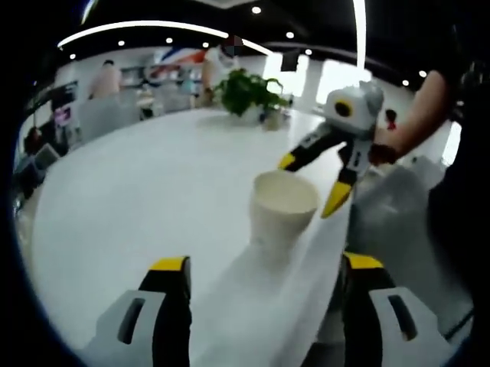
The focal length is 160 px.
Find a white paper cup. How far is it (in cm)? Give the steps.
Pixel: (285, 199)
Opposite edges: (251, 197), (305, 227)
Size in the image = √((305 − 251)² + (227 − 197)²) = 62 px
True size ≈ 6.3 cm
Depth = focal length × true size ÷ size in the image = 160 × 6.3 ÷ 62 = 16.3 cm
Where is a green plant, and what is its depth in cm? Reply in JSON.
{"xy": [243, 91], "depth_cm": 65.2}
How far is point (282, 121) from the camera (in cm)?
80.6
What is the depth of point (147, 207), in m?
0.25
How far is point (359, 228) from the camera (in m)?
0.29
